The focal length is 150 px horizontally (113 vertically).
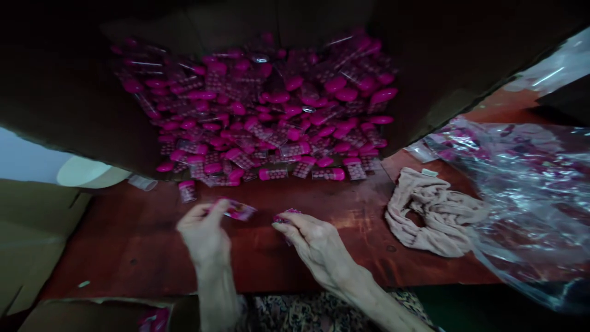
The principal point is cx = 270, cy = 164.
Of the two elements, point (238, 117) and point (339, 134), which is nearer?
point (339, 134)

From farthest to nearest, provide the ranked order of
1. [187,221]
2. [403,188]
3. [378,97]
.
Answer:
[403,188] → [378,97] → [187,221]

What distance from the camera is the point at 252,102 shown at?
13.65 inches

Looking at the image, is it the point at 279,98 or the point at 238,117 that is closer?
the point at 279,98

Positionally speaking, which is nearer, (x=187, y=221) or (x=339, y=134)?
(x=187, y=221)

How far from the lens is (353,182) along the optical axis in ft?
1.050

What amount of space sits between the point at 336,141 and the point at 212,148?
312 mm

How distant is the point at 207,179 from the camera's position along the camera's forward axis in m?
0.362

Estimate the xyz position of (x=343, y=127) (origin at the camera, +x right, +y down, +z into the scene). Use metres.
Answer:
(0.154, -0.105, 0.307)

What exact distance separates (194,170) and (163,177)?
8.8 cm

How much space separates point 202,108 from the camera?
0.309 meters

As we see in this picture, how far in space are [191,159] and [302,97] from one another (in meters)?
0.310

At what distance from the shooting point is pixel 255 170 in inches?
13.95

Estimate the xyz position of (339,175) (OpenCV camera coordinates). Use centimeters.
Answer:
(15.4, 3.2, 32.3)

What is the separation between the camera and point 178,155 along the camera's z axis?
35.6 centimetres

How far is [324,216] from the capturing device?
293 mm

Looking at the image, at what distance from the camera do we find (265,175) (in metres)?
0.343

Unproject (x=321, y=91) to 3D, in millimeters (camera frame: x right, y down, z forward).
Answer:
(107, -205, 308)

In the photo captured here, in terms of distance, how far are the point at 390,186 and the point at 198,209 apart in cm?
38.1

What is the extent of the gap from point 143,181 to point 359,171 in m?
0.539

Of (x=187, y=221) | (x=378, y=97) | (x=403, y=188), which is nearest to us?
(x=187, y=221)

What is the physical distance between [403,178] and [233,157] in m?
0.375

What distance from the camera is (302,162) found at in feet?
1.124
